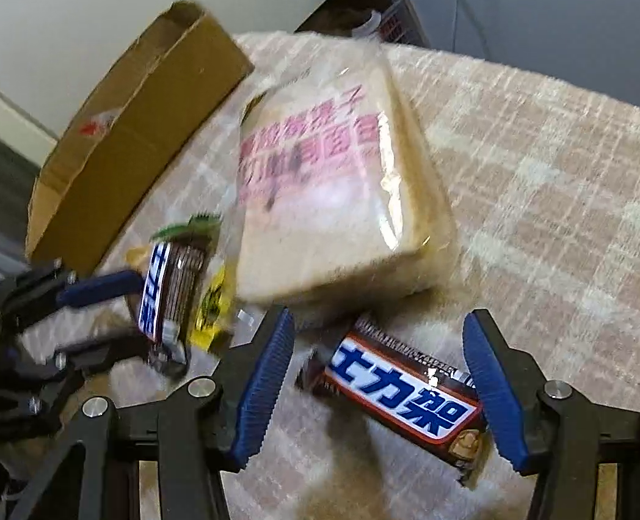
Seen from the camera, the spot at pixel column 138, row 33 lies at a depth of three hundred eighty millimetres.
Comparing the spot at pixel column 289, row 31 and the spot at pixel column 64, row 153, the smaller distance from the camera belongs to the spot at pixel column 64, row 153.
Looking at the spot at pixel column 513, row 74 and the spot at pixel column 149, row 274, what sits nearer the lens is the spot at pixel column 513, row 74.
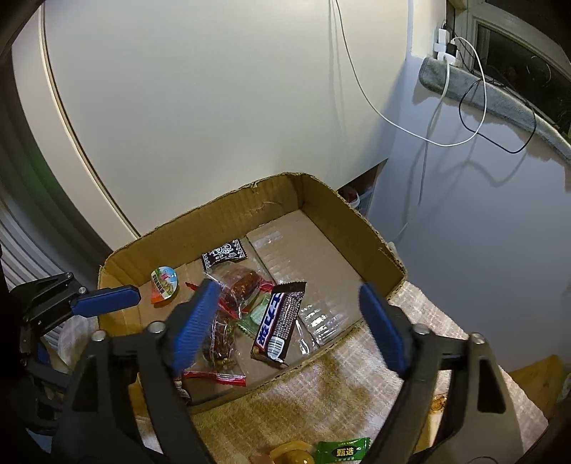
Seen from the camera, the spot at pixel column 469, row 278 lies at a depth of four hundred eighty-nine millimetres.
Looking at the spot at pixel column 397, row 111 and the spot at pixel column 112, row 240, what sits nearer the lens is the spot at pixel column 112, row 240.
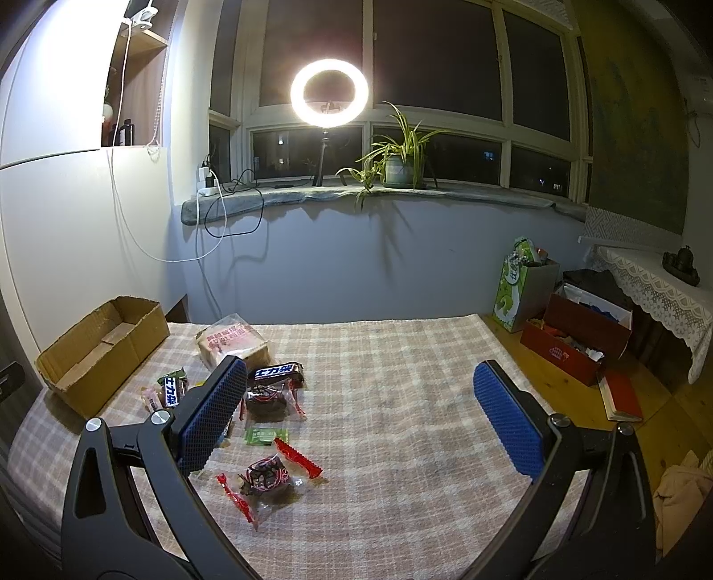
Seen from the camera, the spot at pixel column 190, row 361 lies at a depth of three hundred fifty-six millimetres.
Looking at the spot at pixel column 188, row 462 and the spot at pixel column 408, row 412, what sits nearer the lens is the spot at pixel column 188, row 462.
